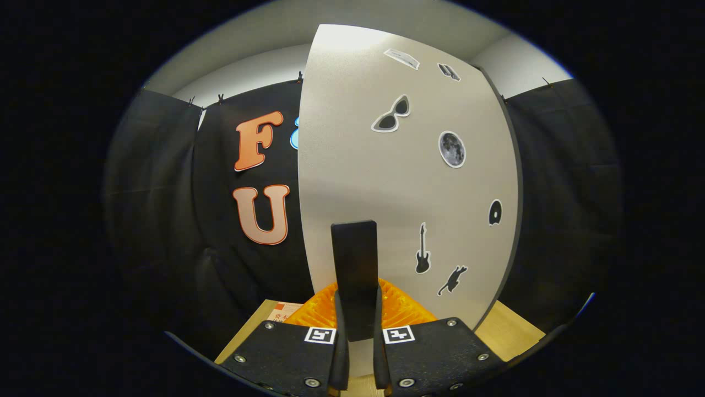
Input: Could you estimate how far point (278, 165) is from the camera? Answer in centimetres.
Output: Estimated at 71.4cm.
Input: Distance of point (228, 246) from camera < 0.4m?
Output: no
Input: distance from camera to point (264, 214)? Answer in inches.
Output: Somewhere near 29.0in.
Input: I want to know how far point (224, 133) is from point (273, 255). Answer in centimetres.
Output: It's about 78.6cm.
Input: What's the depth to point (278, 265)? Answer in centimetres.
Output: Around 75.7cm.
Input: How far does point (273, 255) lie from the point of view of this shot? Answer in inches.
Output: Close to 29.7in.
